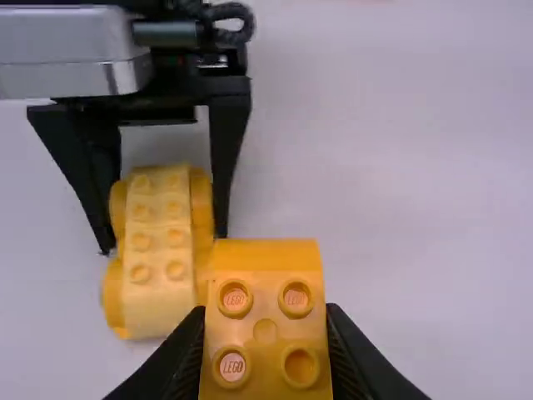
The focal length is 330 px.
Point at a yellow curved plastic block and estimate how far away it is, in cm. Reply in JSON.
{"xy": [265, 342], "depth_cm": 8.3}
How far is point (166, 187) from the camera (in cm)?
17.3
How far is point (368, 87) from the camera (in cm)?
29.6
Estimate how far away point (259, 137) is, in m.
0.25
